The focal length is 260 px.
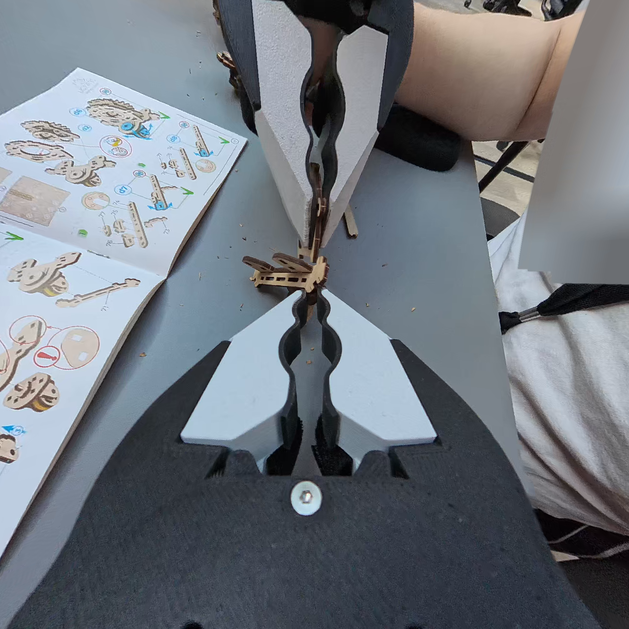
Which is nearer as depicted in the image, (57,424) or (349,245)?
(57,424)

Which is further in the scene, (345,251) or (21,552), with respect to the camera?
(345,251)

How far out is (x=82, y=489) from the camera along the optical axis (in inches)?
4.82

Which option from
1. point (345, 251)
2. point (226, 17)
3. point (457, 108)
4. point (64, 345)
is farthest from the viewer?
point (457, 108)

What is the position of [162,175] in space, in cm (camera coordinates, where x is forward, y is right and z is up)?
(19.5, -11.3, 10.3)

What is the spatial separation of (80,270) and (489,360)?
292mm

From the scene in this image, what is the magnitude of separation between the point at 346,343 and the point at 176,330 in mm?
116

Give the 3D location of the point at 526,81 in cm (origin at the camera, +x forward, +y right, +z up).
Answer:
(26.5, 21.3, 23.4)

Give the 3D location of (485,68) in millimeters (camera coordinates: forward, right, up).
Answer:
(255, 165, 237)

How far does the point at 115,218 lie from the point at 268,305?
112 millimetres

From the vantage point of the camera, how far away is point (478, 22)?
24.3 cm

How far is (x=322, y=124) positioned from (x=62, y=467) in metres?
0.223

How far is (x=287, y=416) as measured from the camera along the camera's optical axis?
0.071 meters

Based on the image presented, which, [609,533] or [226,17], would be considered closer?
[226,17]

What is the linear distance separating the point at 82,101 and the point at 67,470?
25.9 centimetres

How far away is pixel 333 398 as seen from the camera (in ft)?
0.243

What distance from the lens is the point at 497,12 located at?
277.0 centimetres

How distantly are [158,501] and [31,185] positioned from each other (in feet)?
0.707

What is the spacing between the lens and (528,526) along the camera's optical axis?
4.9 centimetres

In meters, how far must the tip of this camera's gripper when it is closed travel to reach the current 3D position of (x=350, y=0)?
0.132

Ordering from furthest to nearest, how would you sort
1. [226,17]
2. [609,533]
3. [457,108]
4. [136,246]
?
[609,533] → [457,108] → [136,246] → [226,17]

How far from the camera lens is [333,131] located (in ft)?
0.438

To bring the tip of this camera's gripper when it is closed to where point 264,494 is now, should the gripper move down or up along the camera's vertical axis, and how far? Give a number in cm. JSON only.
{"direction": "down", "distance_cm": 4.9}

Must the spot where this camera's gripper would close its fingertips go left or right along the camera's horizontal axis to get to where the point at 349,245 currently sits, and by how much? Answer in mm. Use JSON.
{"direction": "right", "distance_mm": 30}

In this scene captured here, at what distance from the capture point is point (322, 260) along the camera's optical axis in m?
0.132

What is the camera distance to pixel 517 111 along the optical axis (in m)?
0.285

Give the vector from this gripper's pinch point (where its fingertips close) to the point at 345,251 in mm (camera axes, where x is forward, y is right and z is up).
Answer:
(66, 27, 38)
